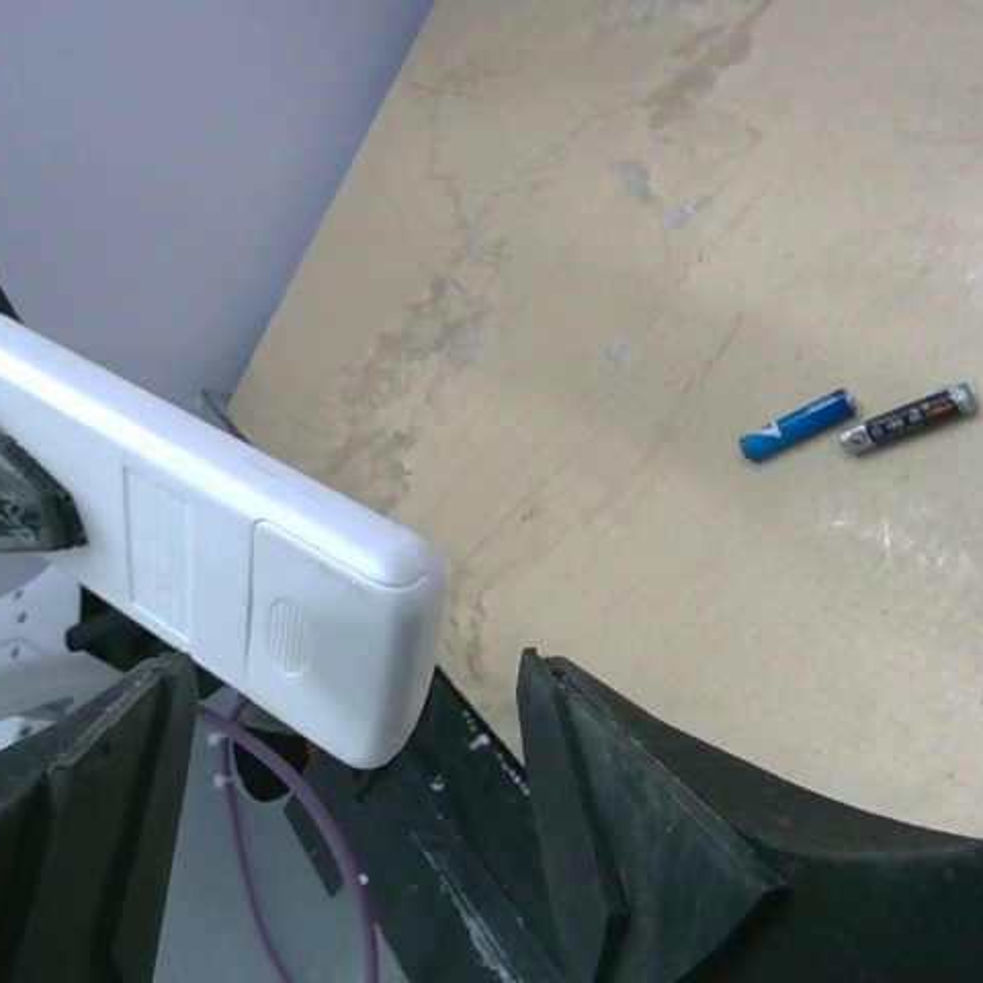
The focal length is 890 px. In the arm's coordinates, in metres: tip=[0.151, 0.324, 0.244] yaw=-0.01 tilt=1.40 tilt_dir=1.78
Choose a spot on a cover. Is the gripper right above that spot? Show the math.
Cover: at (300, 619)
Where the gripper would land: (397, 671)
Gap right in the picture ≈ -0.016 m
Gap up in the picture ≈ 0.012 m
Picture right, in the arm's axes = (cos(yaw), sin(yaw)) = (cos(-0.01), sin(-0.01)) = (1.000, -0.010)
Picture up, in the arm's axes = (-sin(yaw), cos(yaw)) = (0.010, 1.000)
Move = gap right × picture right + gap up × picture up = -0.016 × (1.000, -0.010) + 0.012 × (0.010, 1.000) = (-0.016, 0.012) m
Target = tip + move = (0.151, 0.324) + (-0.016, 0.012) = (0.135, 0.336) m
Distance to move = √((-0.016)² + 0.012²) = 0.02000 m
Lined up (within 0.02 m)? 0.02000 ≥ 0.02, so no
